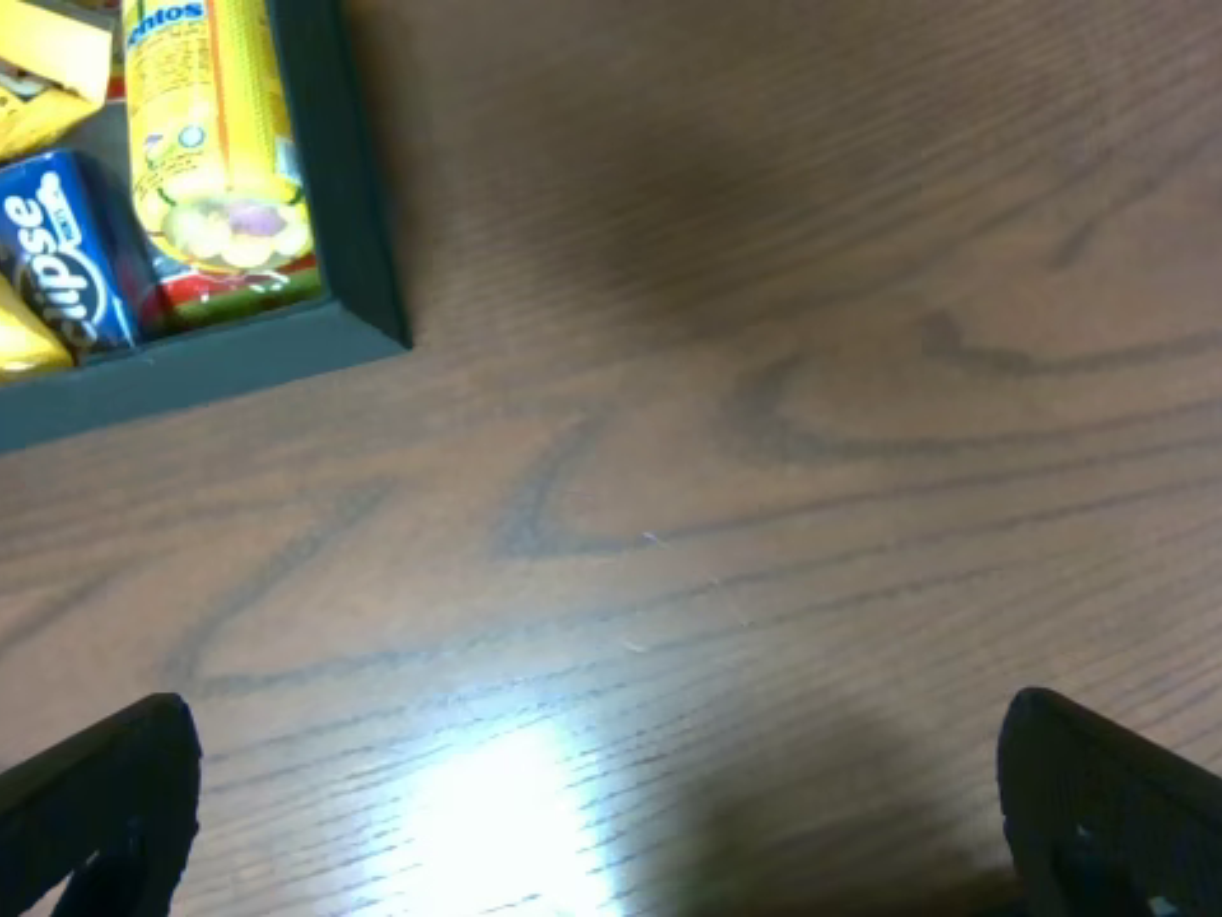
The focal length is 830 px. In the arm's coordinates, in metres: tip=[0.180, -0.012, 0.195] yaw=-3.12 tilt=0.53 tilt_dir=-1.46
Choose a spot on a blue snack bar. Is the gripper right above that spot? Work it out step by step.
Blue snack bar: at (72, 263)
Spot straight below the gripper: (619, 604)
Offset right in the picture ~ -0.178 m
Offset up in the picture ~ 0.113 m
Picture right, in the arm's axes = (cos(yaw), sin(yaw)) = (cos(-3.12), sin(-3.12)) = (-1.000, -0.022)
Picture up, in the arm's axes = (-sin(yaw), cos(yaw)) = (0.022, -1.000)
Move = offset right * picture right + offset up * picture up = -0.178 * (-1.000, -0.022) + 0.113 * (0.022, -1.000) = (0.180, -0.109) m
Goal = tip + move = (0.180, -0.012) + (0.180, -0.109) = (0.360, -0.121) m
Length of the move = sqrt(0.180**2 + (-0.109)**2) = 0.210 m
Lined up (within 0.02 m)? 0.210 >= 0.02, so no
